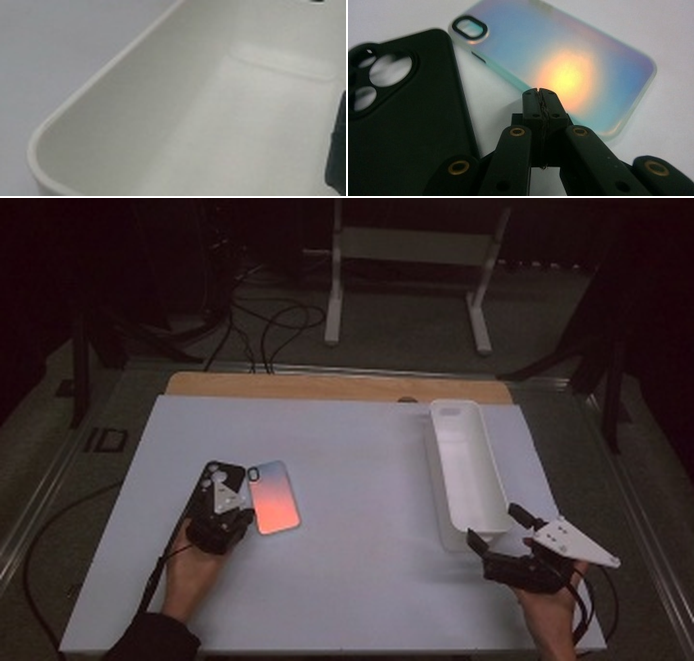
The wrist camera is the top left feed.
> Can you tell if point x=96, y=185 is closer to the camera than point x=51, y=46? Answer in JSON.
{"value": true}
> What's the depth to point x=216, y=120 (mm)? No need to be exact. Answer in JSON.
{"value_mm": 295}
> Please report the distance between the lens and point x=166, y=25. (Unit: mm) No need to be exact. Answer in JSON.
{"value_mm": 212}
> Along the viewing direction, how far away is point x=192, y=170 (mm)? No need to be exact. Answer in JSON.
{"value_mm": 256}
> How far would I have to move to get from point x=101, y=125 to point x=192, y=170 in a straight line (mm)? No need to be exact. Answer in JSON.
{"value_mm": 98}
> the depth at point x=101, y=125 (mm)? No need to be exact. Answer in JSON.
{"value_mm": 173}
